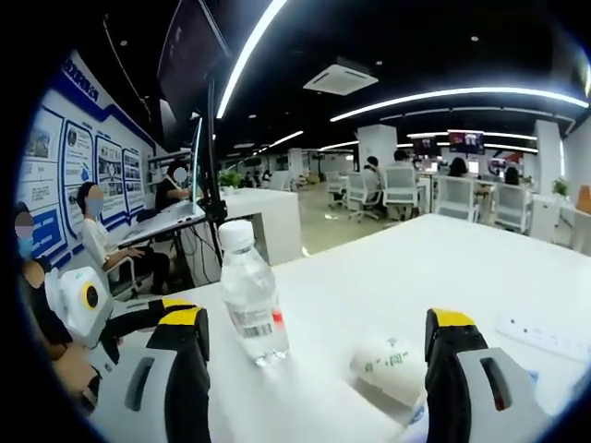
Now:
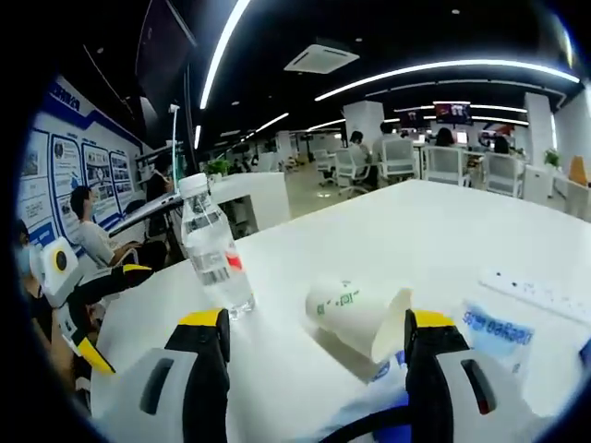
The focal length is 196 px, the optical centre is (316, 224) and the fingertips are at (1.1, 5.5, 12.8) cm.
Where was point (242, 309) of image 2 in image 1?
[276, 356]
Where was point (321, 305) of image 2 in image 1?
[370, 363]
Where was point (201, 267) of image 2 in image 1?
[243, 322]
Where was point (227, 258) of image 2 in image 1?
[273, 315]
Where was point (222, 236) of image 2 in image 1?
[270, 295]
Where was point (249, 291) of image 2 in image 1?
[286, 341]
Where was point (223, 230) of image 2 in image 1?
[272, 288]
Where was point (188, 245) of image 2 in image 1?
[231, 301]
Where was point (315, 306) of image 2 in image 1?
[363, 364]
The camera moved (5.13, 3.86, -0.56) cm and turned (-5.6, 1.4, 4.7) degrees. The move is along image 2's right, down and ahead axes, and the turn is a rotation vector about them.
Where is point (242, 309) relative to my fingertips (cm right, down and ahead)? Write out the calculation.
In image 1: (276, 356)
Lens distortion: too large to triangulate
Depth ≈ 21.1 cm
Right of the camera ≈ -9.0 cm
Down from the camera ≈ 10.3 cm
From the fingertips = (right, down, depth) − fingertips = (-9.0, 10.3, 21.1) − (1.1, 5.5, 12.8) = (-10.1, 4.8, 8.3) cm
If I closed now, would that point be between the fingertips? no
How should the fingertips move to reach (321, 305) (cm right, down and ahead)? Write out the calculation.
In image 1: (370, 363)
Lens distortion: too large to triangulate
Depth ≈ 16.1 cm
Right of the camera ≈ 0.5 cm
Down from the camera ≈ 7.0 cm
From the fingertips = (right, down, depth) − fingertips = (0.5, 7.0, 16.1) − (1.1, 5.5, 12.8) = (-0.6, 1.5, 3.3) cm
If I closed now, would that point be between the fingertips? no
